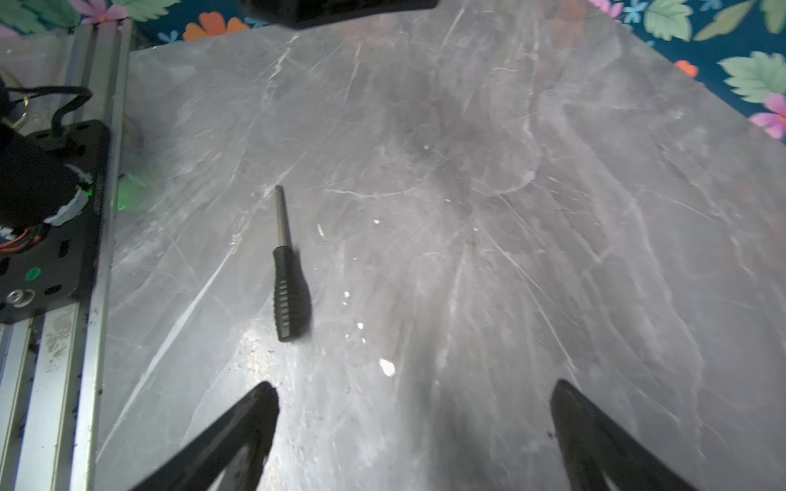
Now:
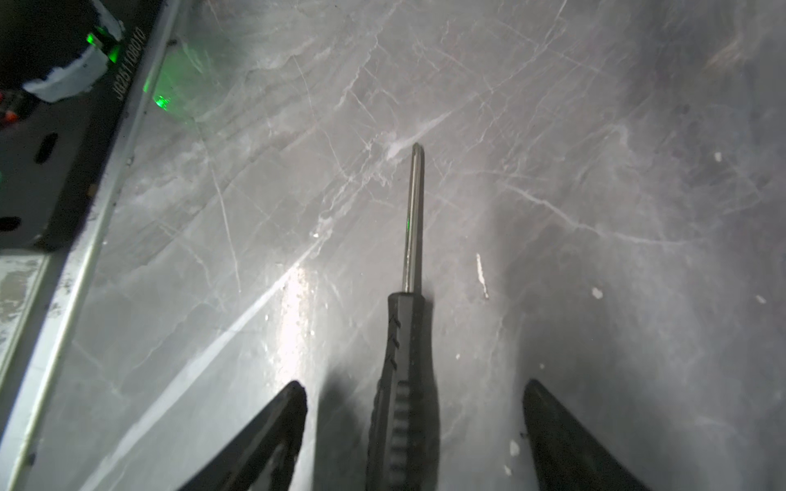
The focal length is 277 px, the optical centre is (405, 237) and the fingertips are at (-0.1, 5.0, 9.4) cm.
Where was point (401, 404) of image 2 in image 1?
[283, 287]
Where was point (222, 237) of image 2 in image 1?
[180, 261]
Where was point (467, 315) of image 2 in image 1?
[317, 250]
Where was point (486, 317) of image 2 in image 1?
[326, 248]
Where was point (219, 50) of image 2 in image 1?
[152, 172]
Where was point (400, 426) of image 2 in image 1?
[284, 299]
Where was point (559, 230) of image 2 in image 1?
[356, 201]
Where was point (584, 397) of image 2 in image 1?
[375, 263]
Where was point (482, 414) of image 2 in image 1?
[330, 287]
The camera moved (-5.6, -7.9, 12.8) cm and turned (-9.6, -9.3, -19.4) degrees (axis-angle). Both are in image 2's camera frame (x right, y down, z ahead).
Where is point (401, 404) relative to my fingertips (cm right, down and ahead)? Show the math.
Same point in image 1: (283, 287)
Lens distortion: small
Corrected for the turn = (283, 287) rotated by (9.6, 9.3, 19.4) degrees = (332, 206)
Parallax in y = 206 - 404 = -198 px
Pixels from centre = 206 - 237 = -31 px
Depth = (focal length * move down - pixels from centre * move ahead) / parallax = (277 * (-7.9) - (-31) * 12.8) / (-198) = (-2188.3 - (-396.8)) / (-198) = -1791.5 / (-198) = 9.0 cm
Right of the camera ≈ -0.1 cm
Down from the camera ≈ 5.1 cm
From the fingertips = (right, down, depth) - fingertips = (-0.1, 5.1, 9.0) - (-0.1, 5.0, 9.4) = (0.0, 0.1, -0.4) cm
Between the fingers? yes
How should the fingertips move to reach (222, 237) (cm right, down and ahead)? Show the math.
Same point in image 1: (180, 261)
Lens distortion: small
Corrected for the turn = (180, 261) rotated by (9.6, 9.3, 19.4) degrees = (254, 153)
Parallax in y = 153 - 237 = -84 px
Pixels from centre = 153 - 237 = -84 px
Depth = (focal length * move down - pixels from centre * move ahead) / parallax = (277 * (-7.9) - (-84) * 12.8) / (-84) = (-2188.3 - (-1075.2)) / (-84) = -1113.1 / (-84) = 13.3 cm
Right of the camera = (x - centre x) * depth / focal length = (222 - 405) * 13.3 / 277 = -8.8 cm
Down from the camera = (y - centre y) * depth / focal length = (237 - 237) * 13.3 / 277 = 0.0 cm
From the fingertips = (right, down, depth) - fingertips = (-8.8, 0.0, 13.3) - (-0.1, 5.0, 9.4) = (-8.7, -5.0, 3.9) cm
Between the fingers? no
